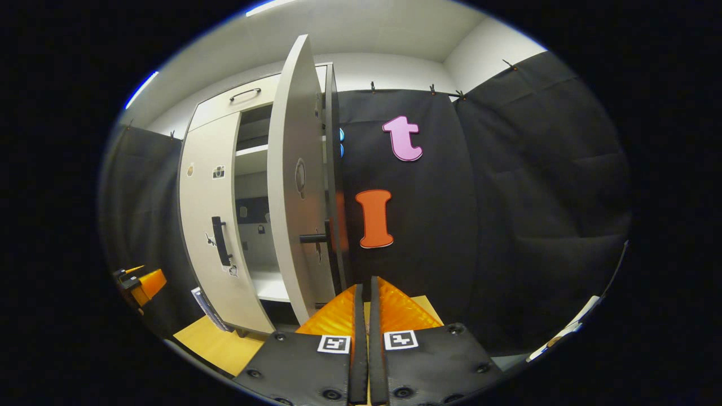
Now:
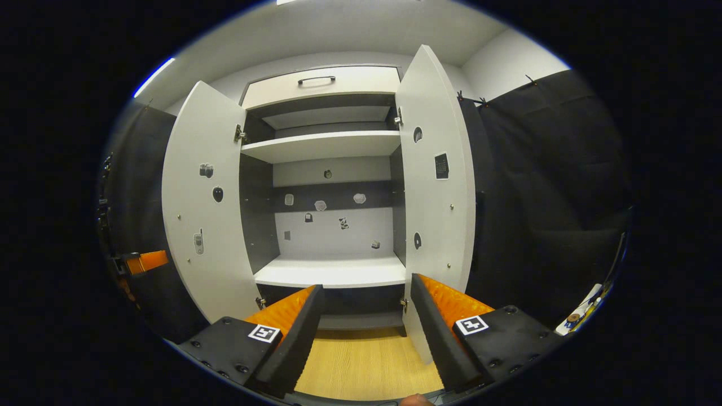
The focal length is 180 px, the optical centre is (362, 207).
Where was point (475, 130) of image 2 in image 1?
[450, 130]
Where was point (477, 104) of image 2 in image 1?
[453, 97]
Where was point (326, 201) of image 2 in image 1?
hidden
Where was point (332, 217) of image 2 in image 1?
hidden
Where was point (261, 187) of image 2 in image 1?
hidden
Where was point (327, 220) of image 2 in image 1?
hidden
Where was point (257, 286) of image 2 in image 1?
hidden
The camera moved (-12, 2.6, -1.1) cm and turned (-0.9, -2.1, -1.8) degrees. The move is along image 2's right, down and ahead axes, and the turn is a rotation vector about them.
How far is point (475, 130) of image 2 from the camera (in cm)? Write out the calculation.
Same point in image 1: (450, 130)
Lens distortion: too large to triangulate
Estimated depth ~ 74.4 cm
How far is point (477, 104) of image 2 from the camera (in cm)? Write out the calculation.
Same point in image 1: (453, 97)
Lens distortion: too large to triangulate
Estimated depth ~ 71.9 cm
